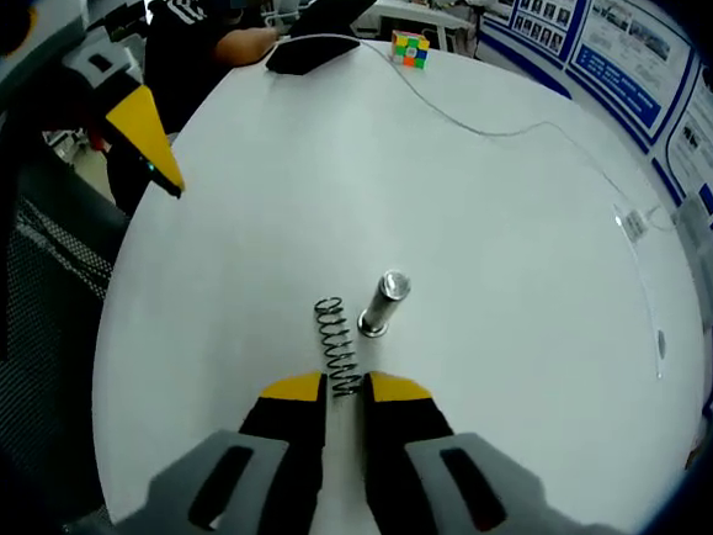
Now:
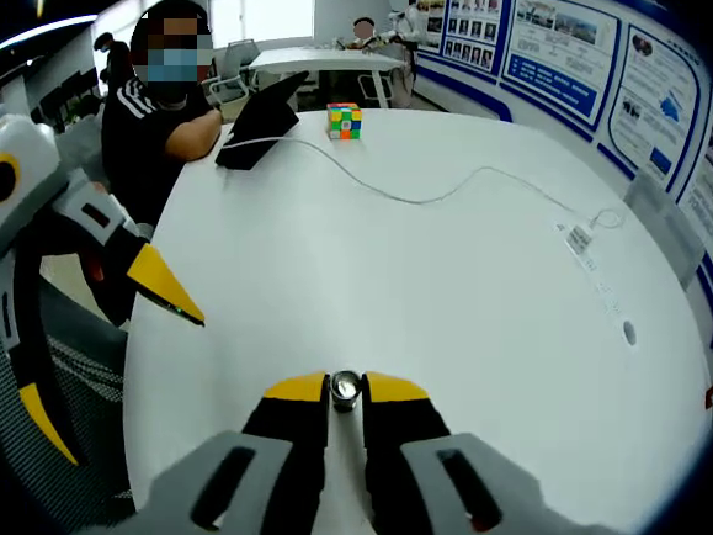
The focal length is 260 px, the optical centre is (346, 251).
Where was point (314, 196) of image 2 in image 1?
[369, 103]
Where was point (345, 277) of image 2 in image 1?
[395, 180]
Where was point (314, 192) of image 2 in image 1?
[370, 100]
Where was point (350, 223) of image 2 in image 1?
[406, 132]
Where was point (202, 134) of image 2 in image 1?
[255, 43]
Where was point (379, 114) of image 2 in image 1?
[445, 54]
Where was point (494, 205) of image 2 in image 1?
[556, 160]
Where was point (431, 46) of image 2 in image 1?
[500, 17]
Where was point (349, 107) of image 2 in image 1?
[416, 36]
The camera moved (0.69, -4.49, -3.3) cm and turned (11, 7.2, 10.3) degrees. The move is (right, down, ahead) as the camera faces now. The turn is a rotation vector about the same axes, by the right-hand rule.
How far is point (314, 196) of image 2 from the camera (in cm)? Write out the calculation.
In image 1: (369, 103)
Lens distortion: too large to triangulate
Depth ≈ 32.0 cm
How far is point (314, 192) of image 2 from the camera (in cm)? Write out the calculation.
In image 1: (370, 100)
Lens distortion: too large to triangulate
Depth ≈ 32.5 cm
